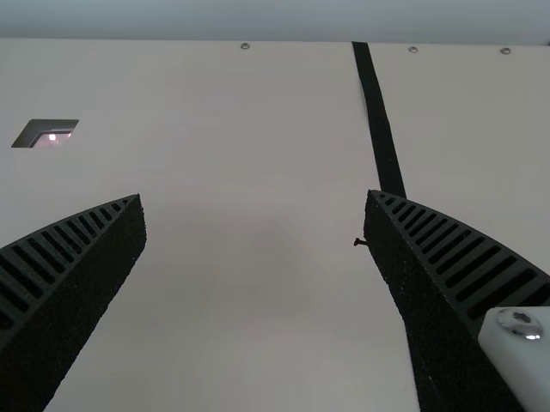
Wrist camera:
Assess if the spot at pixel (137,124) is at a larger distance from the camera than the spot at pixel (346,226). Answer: yes
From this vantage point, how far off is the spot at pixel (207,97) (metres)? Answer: about 0.443 metres
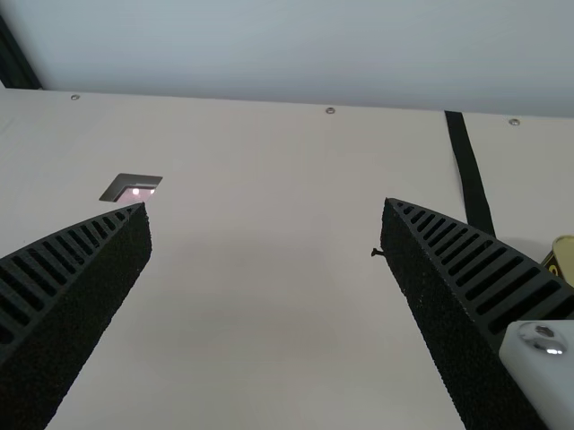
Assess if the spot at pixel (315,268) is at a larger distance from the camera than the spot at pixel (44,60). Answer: no
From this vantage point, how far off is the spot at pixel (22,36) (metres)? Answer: about 0.606 metres
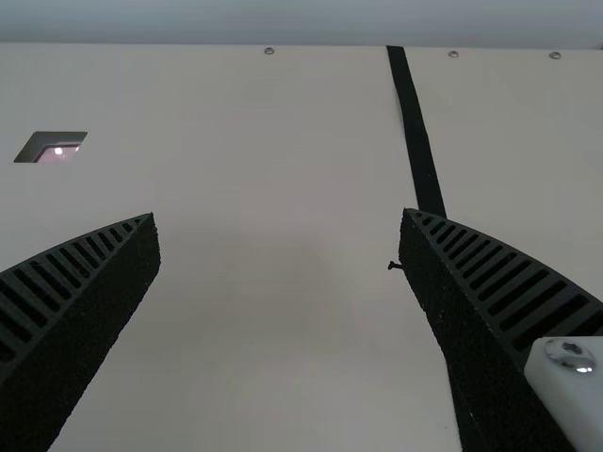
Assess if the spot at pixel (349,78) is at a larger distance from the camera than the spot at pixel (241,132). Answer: yes
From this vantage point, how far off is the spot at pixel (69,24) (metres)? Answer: about 0.557 metres
